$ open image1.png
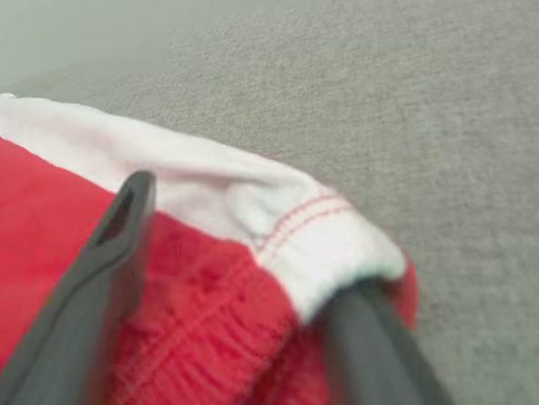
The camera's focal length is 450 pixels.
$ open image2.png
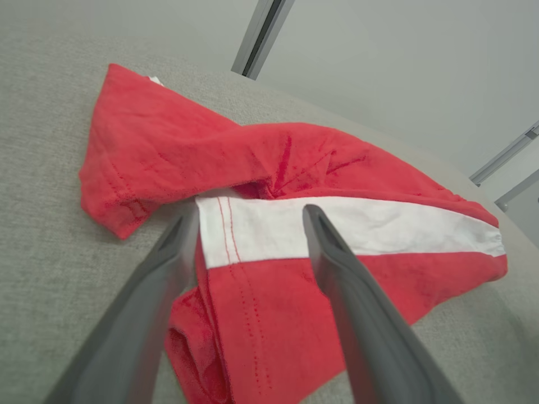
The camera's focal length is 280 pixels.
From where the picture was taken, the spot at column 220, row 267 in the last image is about 0.13m away.
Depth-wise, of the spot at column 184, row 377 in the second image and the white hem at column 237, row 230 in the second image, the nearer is the spot at column 184, row 377 in the second image.
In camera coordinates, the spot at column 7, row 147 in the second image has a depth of 0.13m.
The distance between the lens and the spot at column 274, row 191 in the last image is 0.17m.
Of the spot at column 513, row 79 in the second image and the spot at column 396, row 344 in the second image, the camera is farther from the spot at column 513, row 79 in the second image.
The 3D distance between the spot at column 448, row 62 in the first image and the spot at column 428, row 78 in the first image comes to 0.01m.
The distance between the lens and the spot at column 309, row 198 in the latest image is 0.17m.
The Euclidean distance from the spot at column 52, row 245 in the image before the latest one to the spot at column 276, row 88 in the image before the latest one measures 0.10m.
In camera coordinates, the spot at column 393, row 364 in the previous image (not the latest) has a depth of 0.07m.
